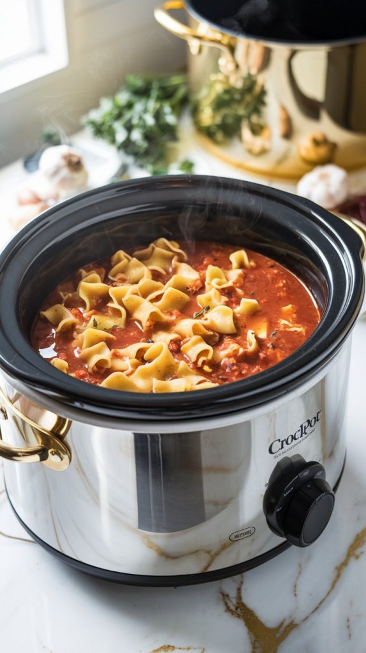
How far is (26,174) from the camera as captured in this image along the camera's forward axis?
3.04 metres

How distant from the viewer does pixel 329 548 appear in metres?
1.68

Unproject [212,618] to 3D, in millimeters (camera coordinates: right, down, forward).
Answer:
(63, 621, 1546)

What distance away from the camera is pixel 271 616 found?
1546 millimetres

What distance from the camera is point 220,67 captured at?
8.82 feet

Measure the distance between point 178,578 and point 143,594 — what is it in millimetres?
129

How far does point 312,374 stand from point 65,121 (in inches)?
91.3

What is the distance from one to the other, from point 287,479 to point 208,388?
31 cm

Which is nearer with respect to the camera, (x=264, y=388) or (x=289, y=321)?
(x=264, y=388)

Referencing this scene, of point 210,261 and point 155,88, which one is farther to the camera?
point 155,88

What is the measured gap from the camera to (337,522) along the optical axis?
174 cm

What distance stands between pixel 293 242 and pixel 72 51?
6.17 ft

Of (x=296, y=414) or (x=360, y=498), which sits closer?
(x=296, y=414)

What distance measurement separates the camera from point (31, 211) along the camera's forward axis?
2.61m

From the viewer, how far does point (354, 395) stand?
2080mm

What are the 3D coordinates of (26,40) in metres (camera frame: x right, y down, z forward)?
(-0.69, -1.25, 3.19)

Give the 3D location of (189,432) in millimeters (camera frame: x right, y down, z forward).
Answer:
(11, 187, 1289)

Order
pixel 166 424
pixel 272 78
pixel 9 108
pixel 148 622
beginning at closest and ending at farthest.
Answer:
pixel 166 424, pixel 148 622, pixel 272 78, pixel 9 108

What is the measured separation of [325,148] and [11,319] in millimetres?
1687

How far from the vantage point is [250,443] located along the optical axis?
1.37 m

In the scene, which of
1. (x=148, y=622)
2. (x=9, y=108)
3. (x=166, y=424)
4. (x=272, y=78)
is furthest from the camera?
(x=9, y=108)

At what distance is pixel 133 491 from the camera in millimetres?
1391

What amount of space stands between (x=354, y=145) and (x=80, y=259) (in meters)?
1.37
